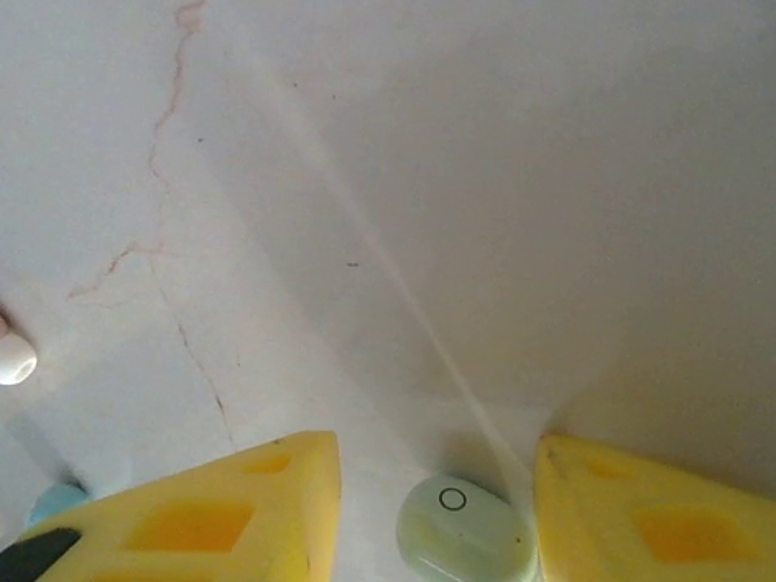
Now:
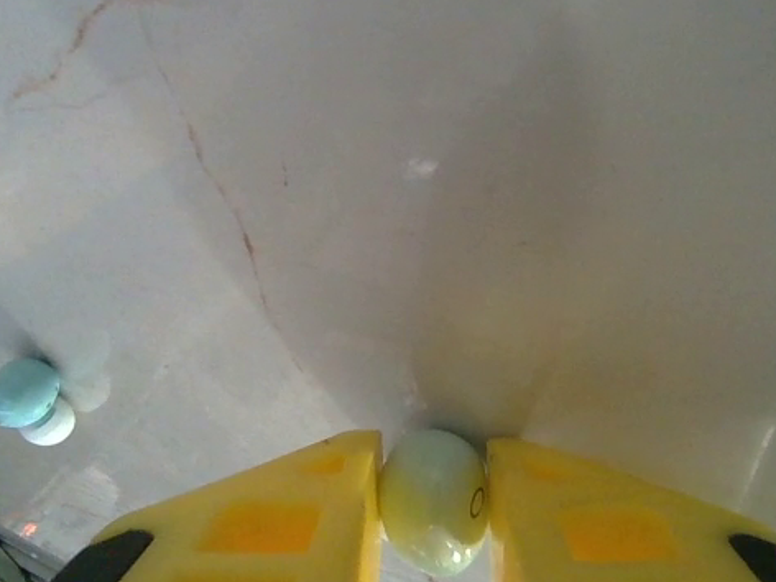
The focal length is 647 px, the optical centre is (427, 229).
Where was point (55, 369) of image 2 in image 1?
[86, 492]
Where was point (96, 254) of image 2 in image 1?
[119, 404]
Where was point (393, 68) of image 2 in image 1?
[291, 303]
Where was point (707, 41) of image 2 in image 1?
[441, 304]
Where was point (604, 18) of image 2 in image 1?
[390, 288]
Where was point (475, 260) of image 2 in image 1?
[354, 419]
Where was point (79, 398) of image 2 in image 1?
hidden
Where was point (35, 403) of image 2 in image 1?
hidden
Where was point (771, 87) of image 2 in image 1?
[476, 329]
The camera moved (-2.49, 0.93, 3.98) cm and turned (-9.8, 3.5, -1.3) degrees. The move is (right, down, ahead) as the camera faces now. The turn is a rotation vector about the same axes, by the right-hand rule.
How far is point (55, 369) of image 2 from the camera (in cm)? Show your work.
Same point in image 1: (86, 492)
Lens distortion: small
With the camera's turn undone = (86, 492) rotated by (9.8, -3.5, 1.3) degrees = (49, 369)
Disparity in x = 49 - 55 = -6 px, too small to triangulate
Depth: about 15.3 cm
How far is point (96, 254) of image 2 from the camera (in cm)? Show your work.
Same point in image 1: (119, 404)
Lens distortion: small
With the camera's turn undone = (119, 404) rotated by (9.8, -3.5, 1.3) degrees = (77, 286)
Disparity in y = 286 - 254 = 32 px
Pixels from centre = 286 - 229 = 57 px
Depth = (focal length * move down - pixels from centre * move ahead) / disparity = (647 * 0.93 - 57 * 3.98) / 32 = (601.71 - 226.86) / 32 = 374.85 / 32 = 11.7 cm
